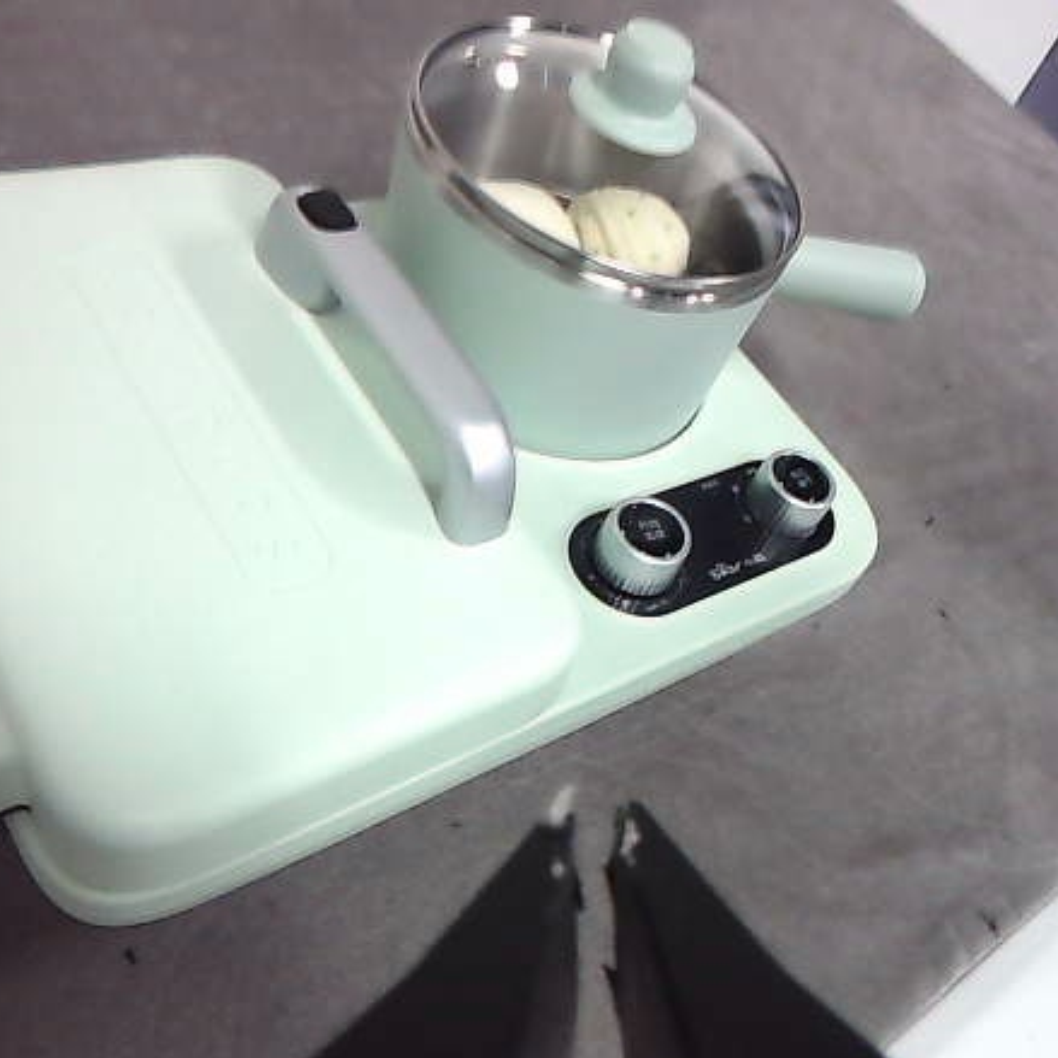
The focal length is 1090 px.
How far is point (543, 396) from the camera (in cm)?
40.7
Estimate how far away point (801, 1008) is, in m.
0.080
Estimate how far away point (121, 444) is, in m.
0.328
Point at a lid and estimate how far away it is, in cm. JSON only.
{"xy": [574, 143], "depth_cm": 40.3}
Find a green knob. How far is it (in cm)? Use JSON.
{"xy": [630, 97], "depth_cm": 38.5}
